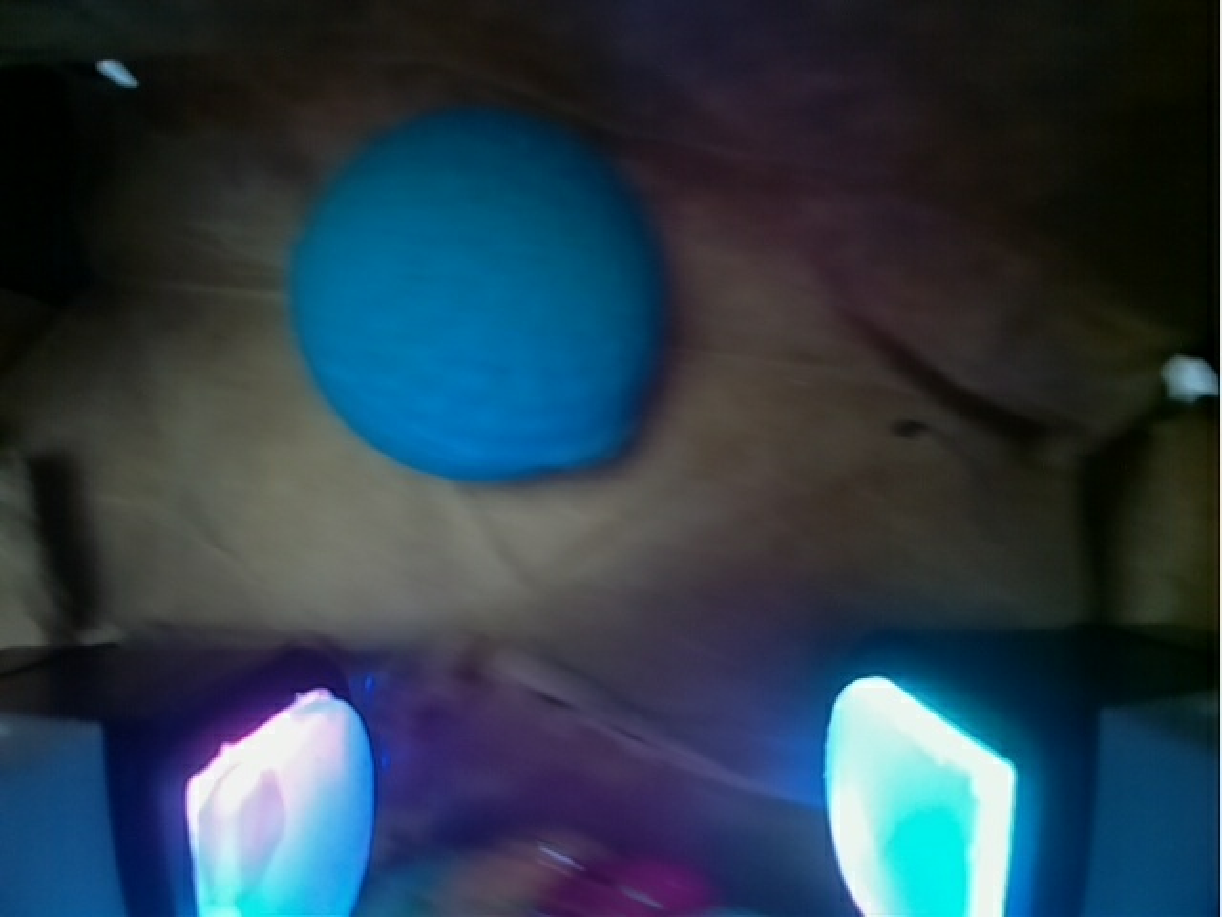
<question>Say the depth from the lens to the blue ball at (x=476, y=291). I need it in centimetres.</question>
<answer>6.0cm.</answer>
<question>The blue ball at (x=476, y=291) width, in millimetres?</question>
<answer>40mm.</answer>
